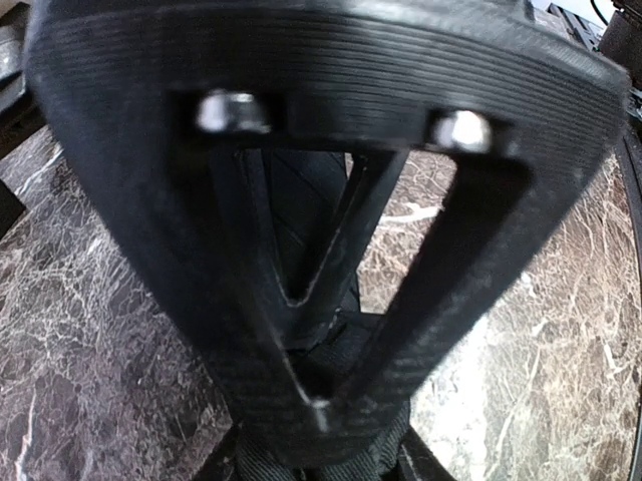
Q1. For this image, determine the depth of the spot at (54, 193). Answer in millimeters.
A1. Close to 147 mm.

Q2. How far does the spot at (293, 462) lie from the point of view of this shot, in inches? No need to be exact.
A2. I'd say 2 in.

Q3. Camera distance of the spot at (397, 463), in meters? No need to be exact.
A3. That's 0.06 m.

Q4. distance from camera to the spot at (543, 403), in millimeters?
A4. I'd estimate 100 mm.

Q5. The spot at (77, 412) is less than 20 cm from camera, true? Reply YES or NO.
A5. YES

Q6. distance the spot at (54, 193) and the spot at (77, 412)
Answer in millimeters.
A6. I'd say 114 mm.

